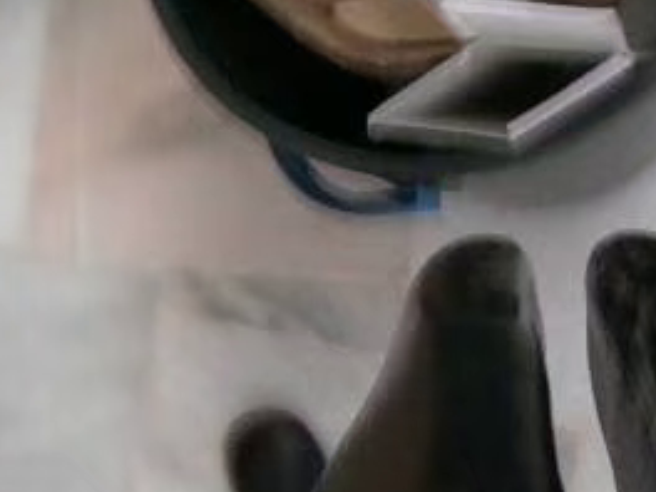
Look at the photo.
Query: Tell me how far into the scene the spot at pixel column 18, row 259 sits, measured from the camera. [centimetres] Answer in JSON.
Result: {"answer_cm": 84}
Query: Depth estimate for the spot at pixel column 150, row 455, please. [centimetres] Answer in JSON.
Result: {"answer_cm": 77}
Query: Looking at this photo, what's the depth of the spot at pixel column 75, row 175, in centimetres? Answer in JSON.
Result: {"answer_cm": 83}
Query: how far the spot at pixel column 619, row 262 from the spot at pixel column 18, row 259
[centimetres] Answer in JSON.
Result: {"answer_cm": 80}
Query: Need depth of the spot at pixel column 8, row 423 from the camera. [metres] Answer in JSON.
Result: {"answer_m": 0.82}
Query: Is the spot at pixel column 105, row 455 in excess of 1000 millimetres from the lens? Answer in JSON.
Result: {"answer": false}
